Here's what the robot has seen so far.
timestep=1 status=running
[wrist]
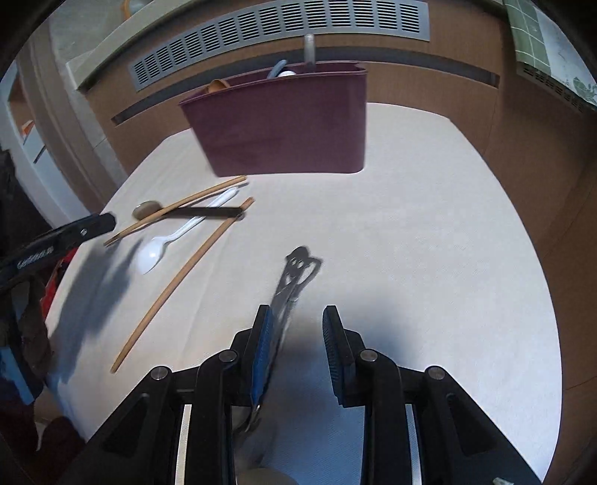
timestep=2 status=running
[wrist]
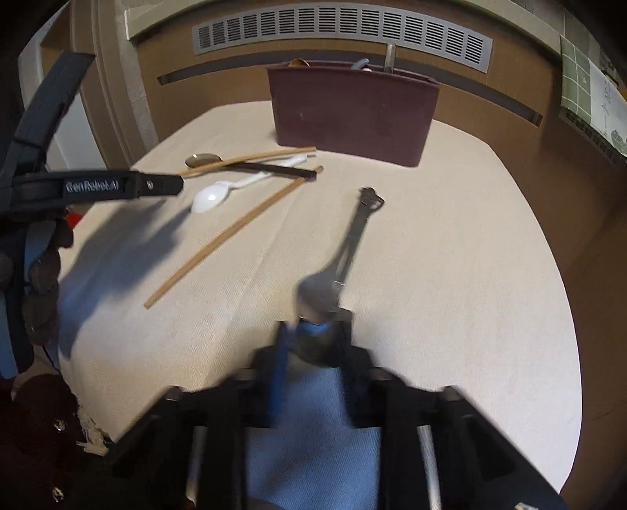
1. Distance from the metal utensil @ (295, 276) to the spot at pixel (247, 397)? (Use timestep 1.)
0.102 m.
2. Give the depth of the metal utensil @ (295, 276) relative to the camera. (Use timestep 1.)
0.158 m.
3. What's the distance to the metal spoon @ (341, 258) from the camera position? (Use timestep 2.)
0.167 m.
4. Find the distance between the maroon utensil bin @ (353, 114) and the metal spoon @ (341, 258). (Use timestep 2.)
0.164 m.
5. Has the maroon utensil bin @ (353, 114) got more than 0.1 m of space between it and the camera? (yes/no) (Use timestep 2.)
Yes.
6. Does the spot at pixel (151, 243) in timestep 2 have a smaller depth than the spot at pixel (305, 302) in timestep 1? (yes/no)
No.
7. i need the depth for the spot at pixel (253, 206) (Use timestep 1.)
0.209 m.
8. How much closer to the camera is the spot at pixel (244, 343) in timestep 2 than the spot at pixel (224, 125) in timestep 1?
0.064 m.
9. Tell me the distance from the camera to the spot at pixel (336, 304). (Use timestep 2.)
0.138 m.
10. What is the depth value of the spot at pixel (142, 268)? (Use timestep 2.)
0.164 m.
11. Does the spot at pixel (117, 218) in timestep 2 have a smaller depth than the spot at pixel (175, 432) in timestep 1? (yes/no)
No.
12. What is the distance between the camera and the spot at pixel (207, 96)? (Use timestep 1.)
0.167 m.
